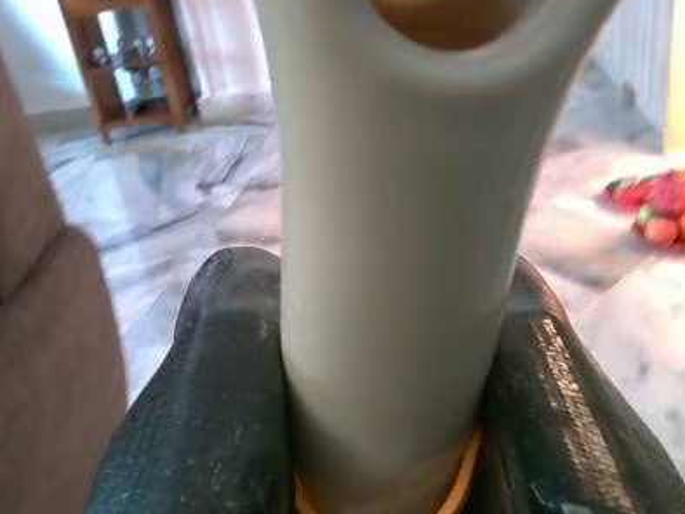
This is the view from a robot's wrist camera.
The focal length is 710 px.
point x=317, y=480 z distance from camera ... 6.8cm
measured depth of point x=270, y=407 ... 6.3cm
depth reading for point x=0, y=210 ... 80.8cm
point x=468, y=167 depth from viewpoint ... 7.6cm
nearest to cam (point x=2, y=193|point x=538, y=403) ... point x=538, y=403
